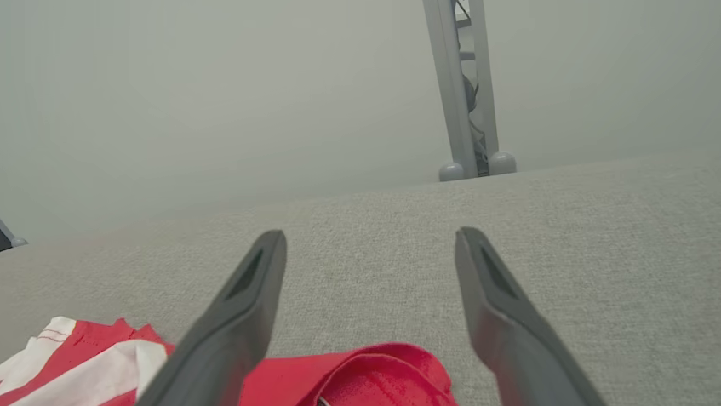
<question>The point at (642,294) and the point at (211,112): how much farther off is the second one?</question>
<answer>about 18.6 inches</answer>
<question>Tell me whether the point at (64,227) is closer to the camera than the point at (386,317). Return a boolean.</question>
<answer>false</answer>
<question>How far apart are the point at (22,263) and the point at (5,263) in real space, point to point?</question>
<answer>about 1.6 inches</answer>
